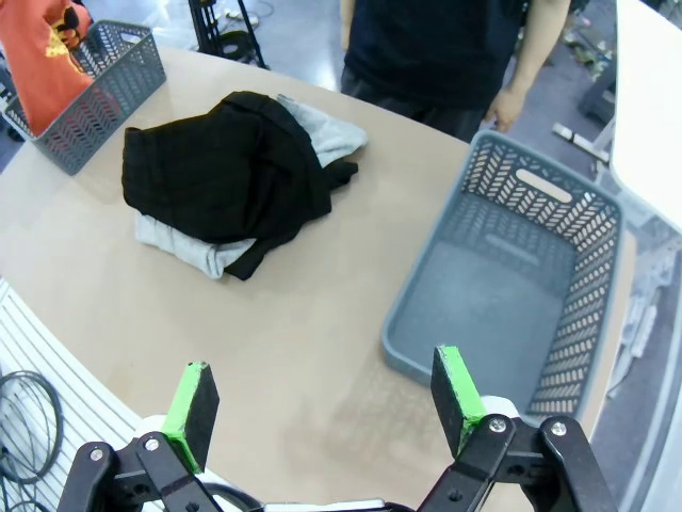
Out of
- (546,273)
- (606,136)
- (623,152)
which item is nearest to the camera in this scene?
(546,273)

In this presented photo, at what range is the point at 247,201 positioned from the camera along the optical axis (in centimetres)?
45.4

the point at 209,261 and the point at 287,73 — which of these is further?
the point at 287,73

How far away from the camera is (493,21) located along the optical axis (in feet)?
1.779

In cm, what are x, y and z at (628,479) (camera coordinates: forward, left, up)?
(107.3, -116.1, -86.6)

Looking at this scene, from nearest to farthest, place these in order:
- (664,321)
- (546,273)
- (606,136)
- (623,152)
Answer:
(546,273)
(623,152)
(664,321)
(606,136)

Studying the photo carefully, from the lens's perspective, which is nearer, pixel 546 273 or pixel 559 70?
pixel 546 273

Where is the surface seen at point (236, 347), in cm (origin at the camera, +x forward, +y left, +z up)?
(47.2, 13.2, -10.4)

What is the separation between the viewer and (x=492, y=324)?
472 millimetres

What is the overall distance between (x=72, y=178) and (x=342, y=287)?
1.773 feet

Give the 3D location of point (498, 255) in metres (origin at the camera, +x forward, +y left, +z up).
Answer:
(0.508, -0.218, 0.013)

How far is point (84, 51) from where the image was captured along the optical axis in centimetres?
61.7

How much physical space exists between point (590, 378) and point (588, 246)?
22.5cm

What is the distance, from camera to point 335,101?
62.8 cm

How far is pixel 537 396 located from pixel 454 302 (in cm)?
16.4

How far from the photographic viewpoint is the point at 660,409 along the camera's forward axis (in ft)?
3.831

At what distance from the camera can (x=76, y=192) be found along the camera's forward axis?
0.574 metres

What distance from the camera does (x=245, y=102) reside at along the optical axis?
20.49 inches

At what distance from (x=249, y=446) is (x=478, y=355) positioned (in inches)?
11.94

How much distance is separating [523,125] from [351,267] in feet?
5.589

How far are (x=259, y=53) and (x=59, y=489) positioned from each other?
184.0 centimetres

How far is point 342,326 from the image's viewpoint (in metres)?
0.480

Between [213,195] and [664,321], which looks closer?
[213,195]
